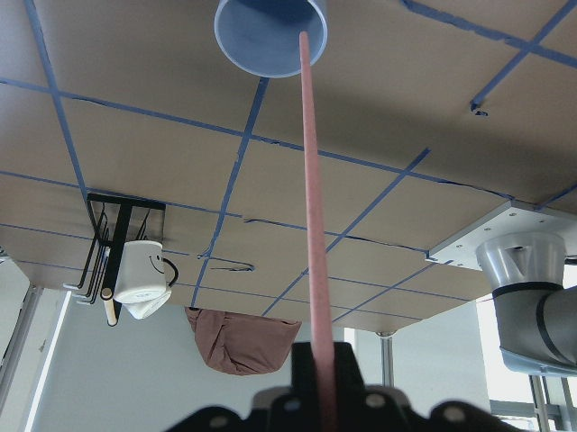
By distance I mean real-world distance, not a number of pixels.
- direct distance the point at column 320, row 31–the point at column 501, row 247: 0.606m
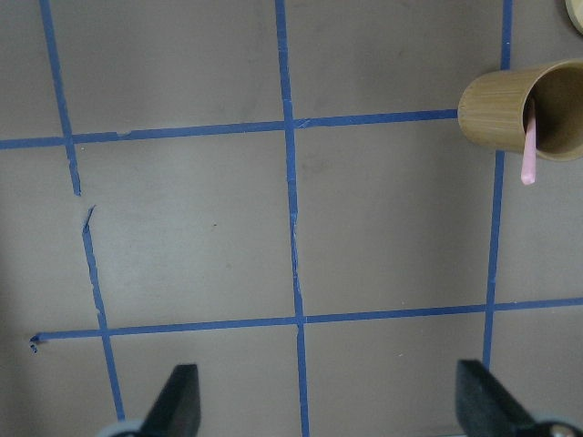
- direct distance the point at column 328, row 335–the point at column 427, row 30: 0.374m
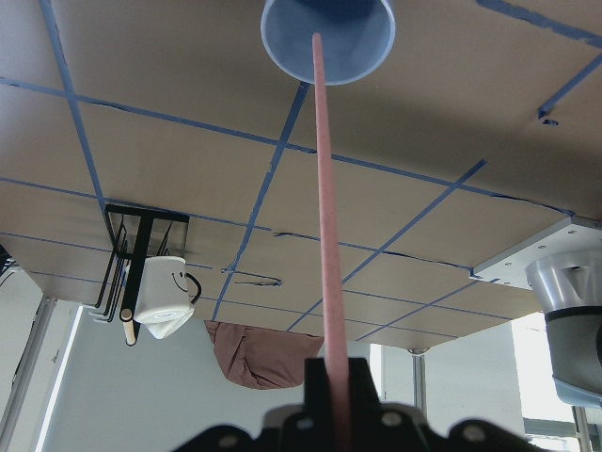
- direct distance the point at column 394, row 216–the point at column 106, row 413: 2.040m
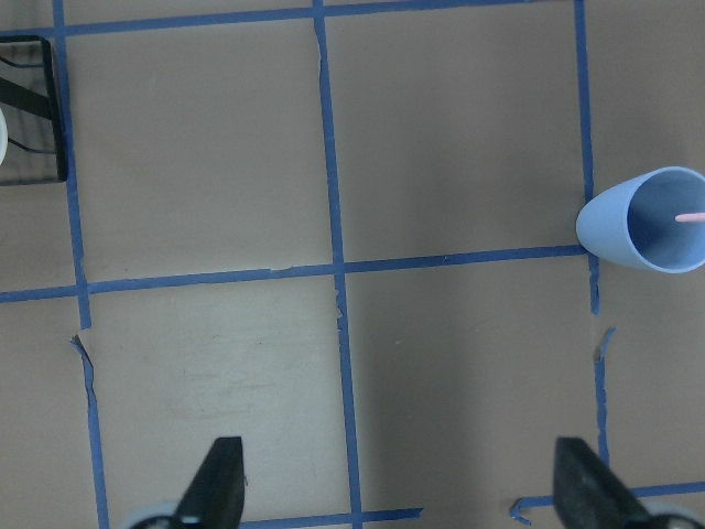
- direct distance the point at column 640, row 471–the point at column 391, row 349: 0.268m
